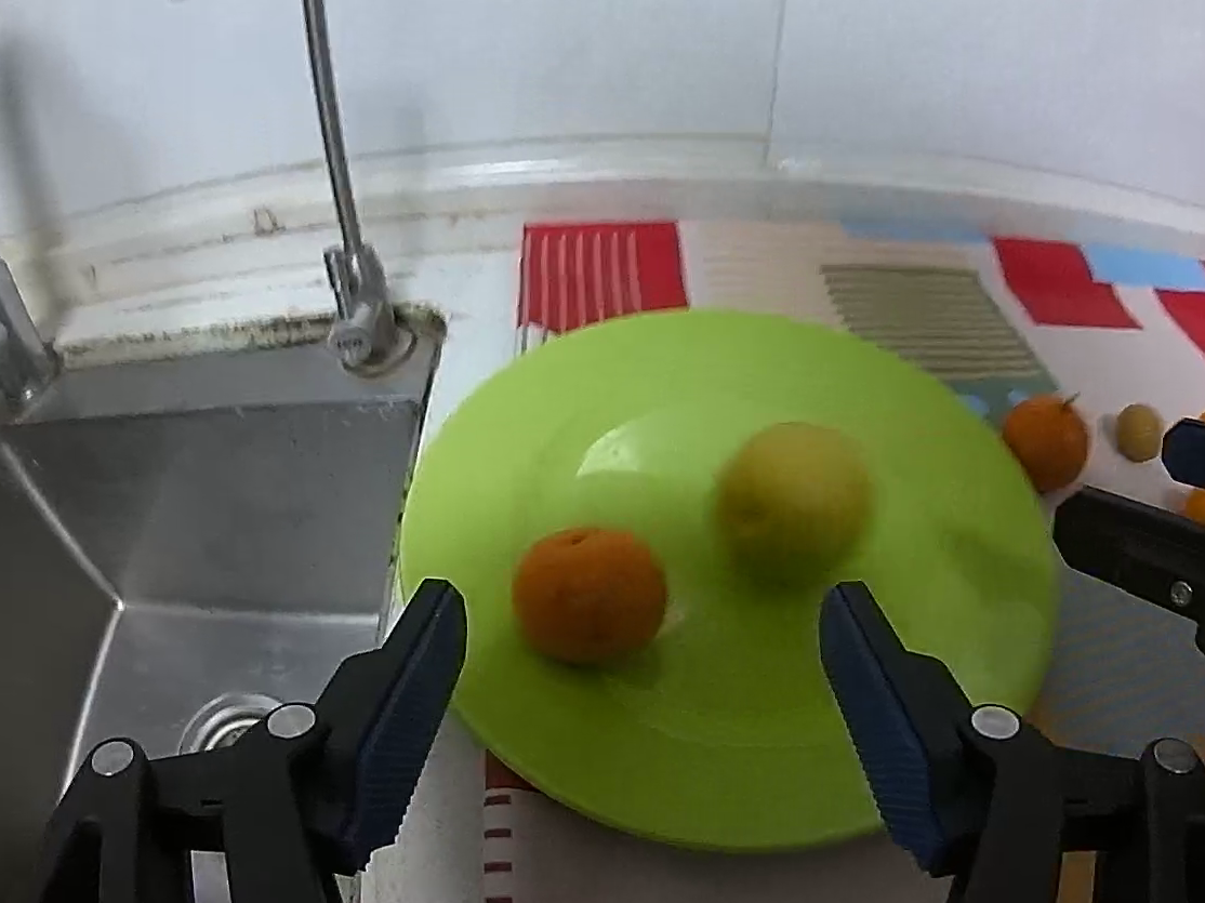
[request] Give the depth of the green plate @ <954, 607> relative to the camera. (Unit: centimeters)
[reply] Approximately 19.3 cm.
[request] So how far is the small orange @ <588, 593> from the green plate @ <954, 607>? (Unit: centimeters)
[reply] Approximately 12.0 cm.
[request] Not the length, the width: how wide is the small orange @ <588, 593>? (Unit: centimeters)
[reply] Approximately 4.2 cm.
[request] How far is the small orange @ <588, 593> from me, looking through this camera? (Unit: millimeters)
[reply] Approximately 163 mm.
